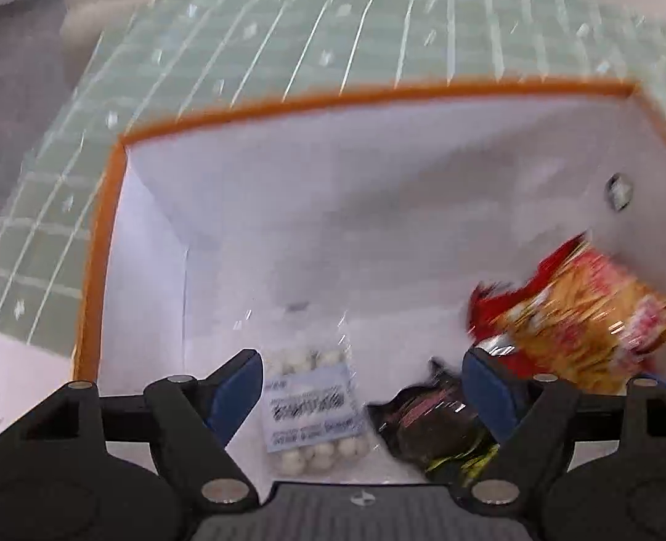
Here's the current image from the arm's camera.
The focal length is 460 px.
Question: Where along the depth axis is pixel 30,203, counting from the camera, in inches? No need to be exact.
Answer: 13 in

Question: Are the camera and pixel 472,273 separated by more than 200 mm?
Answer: yes

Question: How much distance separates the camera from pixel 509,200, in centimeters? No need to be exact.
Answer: 29 cm

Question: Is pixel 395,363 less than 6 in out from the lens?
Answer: no

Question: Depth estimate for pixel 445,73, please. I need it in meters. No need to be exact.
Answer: 0.38 m

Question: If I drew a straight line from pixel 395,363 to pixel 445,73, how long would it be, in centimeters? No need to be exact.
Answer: 27 cm

